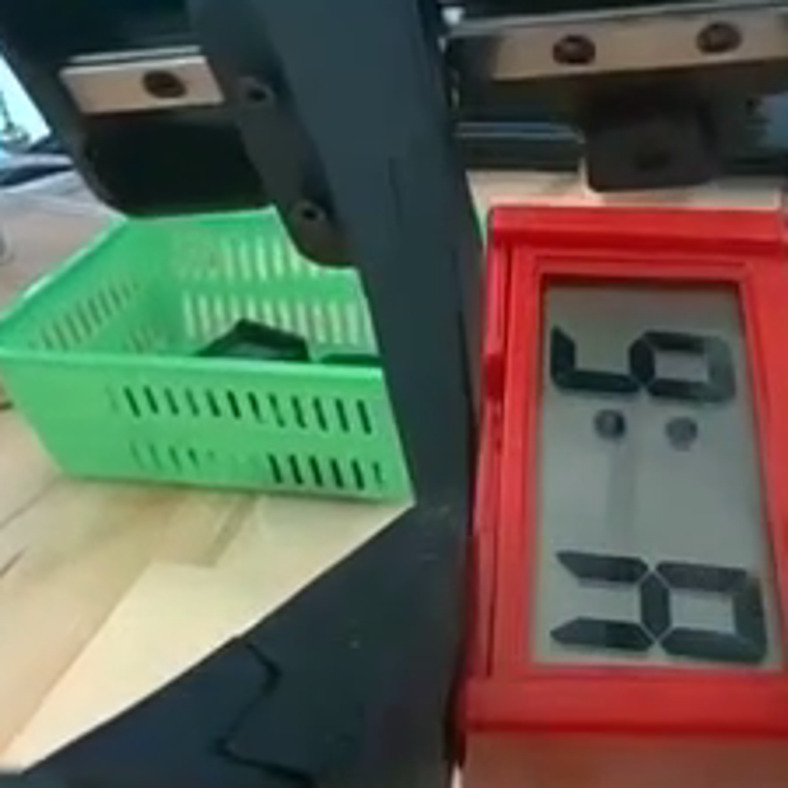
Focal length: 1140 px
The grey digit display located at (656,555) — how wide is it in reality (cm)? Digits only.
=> 2.1
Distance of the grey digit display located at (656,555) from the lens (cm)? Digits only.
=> 10.2
